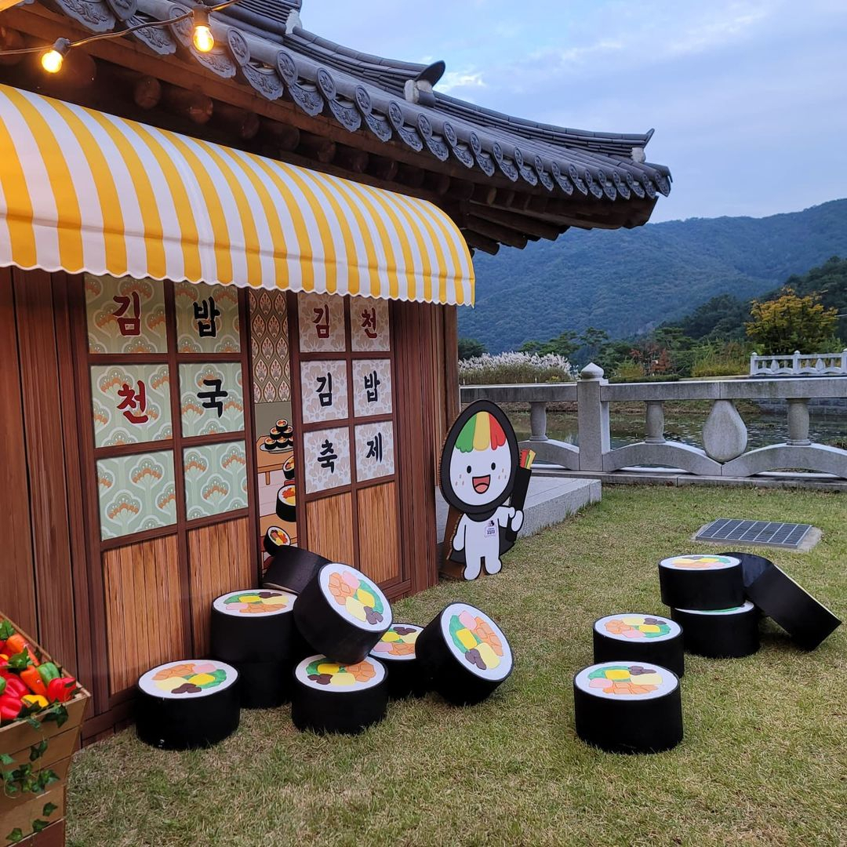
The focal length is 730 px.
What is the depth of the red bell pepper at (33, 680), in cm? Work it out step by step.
Edge pixels: (26, 668), (45, 696)
Physical size ≈ 10.5 cm
Apparent size = √((45 − 26)² + (696 − 668)²) = 34 px
Depth = focal length × physical size / apparent size = 730 × 10.5 / 34 = 225.4 cm
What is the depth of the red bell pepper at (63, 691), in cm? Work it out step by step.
Edge pixels: (46, 688), (76, 688)
Physical size ≈ 9.2 cm
Apparent size = 76 − 46 = 30 px
Depth = focal length × physical size / apparent size = 730 × 9.2 / 30 = 223.9 cm
